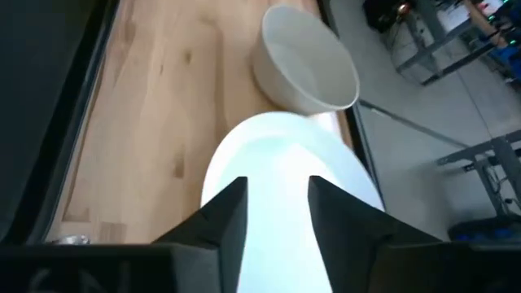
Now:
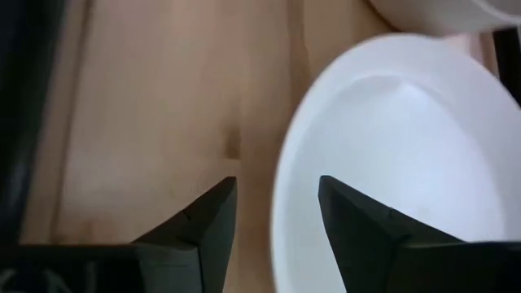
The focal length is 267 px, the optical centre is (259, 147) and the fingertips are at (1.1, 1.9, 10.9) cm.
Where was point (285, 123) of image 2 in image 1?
[211, 158]
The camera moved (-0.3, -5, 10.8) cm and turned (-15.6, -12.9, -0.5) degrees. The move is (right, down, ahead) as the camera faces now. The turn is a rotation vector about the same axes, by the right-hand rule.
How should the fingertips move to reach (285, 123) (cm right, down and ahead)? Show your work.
Same point in image 1: (211, 158)
Lens distortion: small
Without the rotation = (211, 158) rotated by (15.6, 12.9, 0.5) degrees = (272, 84)
Shift in y = 84 - 123 = -39 px
Pixels from centre = 84 - 147 = -63 px
Depth = (focal length * move down - pixels from centre * move ahead) / shift = (267 * (-5) - (-63) * 10.8) / (-39) = (-1335 - (-680.4)) / (-39) = -654.6 / (-39) = 16.8 cm
Right of the camera = (x - centre x) * depth / focal length = (285 - 259) * 16.8 / 267 = 1.6 cm
Down from the camera = (y - centre y) * depth / focal length = (123 - 147) * 16.8 / 267 = -1.5 cm
Offset = (right, down, depth) - fingertips = (1.6, -1.5, 16.8) - (1.1, 1.9, 10.9) = (0.5, -3.4, 5.9) cm
Between the fingers? no
